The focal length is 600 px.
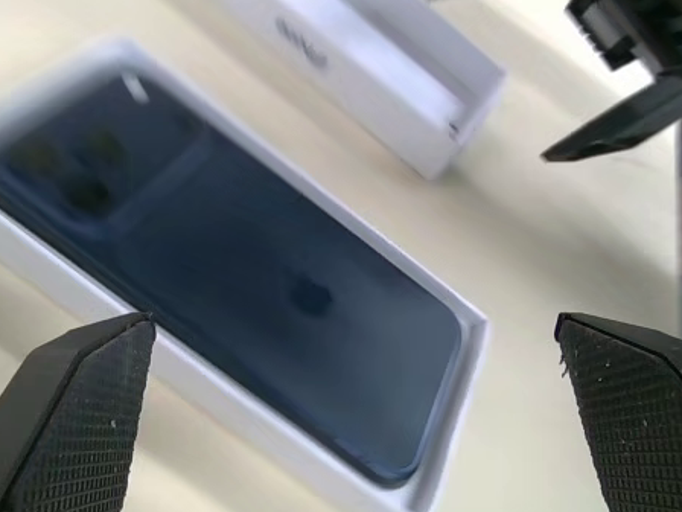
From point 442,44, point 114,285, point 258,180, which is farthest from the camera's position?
point 442,44

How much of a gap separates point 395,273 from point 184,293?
0.279 ft

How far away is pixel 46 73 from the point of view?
181 mm

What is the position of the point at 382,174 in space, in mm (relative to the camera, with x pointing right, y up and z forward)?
(17, 34, 256)

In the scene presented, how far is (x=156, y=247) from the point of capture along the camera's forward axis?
167 millimetres

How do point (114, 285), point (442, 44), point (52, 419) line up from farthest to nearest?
point (442, 44), point (114, 285), point (52, 419)

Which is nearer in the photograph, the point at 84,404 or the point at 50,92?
the point at 84,404

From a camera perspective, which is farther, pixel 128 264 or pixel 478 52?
pixel 478 52

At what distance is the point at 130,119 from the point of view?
0.614 feet

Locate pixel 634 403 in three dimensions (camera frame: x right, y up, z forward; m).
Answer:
(0.039, -0.020, 0.082)

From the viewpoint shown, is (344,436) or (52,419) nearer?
(52,419)

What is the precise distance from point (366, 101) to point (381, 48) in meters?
0.056

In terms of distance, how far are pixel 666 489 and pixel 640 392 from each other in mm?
12

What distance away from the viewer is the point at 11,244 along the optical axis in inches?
5.83

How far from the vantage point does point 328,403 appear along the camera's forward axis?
170 millimetres

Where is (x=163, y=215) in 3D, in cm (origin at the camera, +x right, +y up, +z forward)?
(-5.2, 1.2, 17.4)

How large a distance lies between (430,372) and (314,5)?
0.195 metres

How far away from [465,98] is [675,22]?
0.109m

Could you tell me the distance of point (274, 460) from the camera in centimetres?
16.0

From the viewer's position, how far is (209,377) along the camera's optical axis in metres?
0.155

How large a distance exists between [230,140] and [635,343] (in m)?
0.157

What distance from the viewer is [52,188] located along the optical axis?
0.158 metres

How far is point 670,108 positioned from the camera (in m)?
0.212
